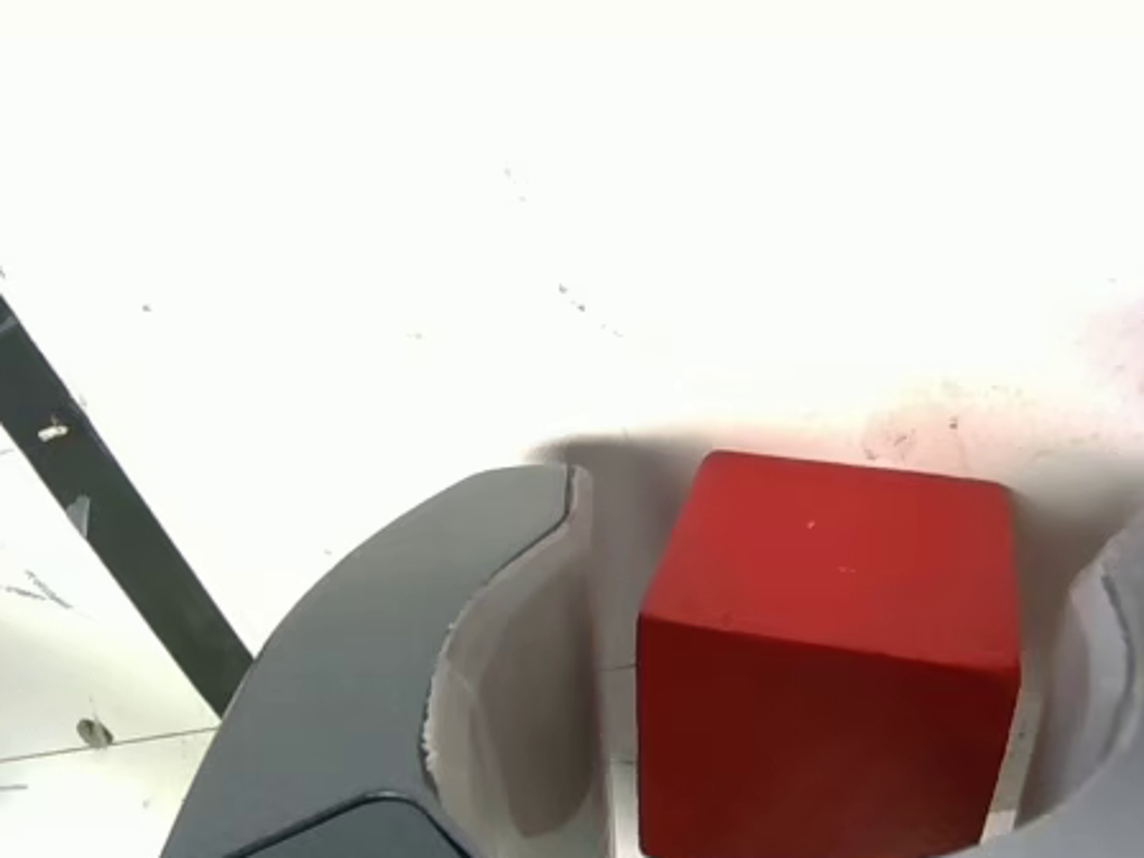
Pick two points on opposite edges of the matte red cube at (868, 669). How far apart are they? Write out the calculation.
Real size ≈ 3.9 cm
Opposite edges: (638, 653), (1017, 681)
Apparent size = √((1017 − 638)² + (681 − 653)²) = 380 px
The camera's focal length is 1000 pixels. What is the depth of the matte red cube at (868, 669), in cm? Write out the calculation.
Distance from the camera = focal length × real size / apparent size = 1000 × 3.9 / 380 = 10.3 cm
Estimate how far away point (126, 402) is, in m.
0.166
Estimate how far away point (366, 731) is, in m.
0.081
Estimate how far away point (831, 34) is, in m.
0.107
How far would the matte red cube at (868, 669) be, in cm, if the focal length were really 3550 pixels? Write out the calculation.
Distance from the camera = focal length × real size / apparent size = 3550 × 3.9 / 380 = 36.4 cm
